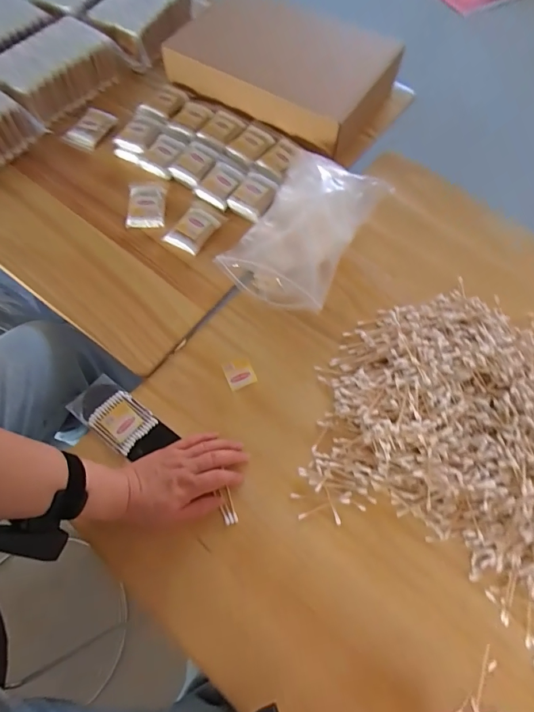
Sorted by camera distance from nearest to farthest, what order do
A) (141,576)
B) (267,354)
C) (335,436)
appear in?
(141,576)
(335,436)
(267,354)

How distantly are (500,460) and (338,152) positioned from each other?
1.858 ft

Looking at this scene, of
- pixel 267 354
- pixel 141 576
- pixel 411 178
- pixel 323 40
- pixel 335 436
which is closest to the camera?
pixel 141 576

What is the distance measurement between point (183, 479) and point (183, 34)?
831mm

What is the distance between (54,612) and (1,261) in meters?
0.779

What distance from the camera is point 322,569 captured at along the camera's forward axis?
474 millimetres

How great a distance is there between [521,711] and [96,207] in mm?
839

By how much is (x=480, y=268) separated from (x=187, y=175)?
0.492m

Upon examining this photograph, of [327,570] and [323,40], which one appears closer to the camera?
[327,570]

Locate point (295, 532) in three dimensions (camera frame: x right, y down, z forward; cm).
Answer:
(3.4, 20.9, 48.5)

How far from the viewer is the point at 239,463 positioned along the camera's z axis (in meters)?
0.507

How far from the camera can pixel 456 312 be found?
58.6cm

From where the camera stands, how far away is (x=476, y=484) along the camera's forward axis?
1.552 ft

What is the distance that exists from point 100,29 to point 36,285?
1.511ft

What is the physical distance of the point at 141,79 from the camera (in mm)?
774

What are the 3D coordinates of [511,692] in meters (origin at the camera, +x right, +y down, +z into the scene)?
(0.254, 0.350, 0.426)

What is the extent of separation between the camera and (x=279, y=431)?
1.741 feet

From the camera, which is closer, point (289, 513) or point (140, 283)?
point (289, 513)

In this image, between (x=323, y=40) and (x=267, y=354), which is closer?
(x=267, y=354)

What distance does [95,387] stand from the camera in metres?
0.558

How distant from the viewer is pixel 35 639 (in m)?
0.870

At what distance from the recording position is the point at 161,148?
678 mm

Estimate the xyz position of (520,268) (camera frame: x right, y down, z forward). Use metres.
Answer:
(0.400, -0.138, 0.648)
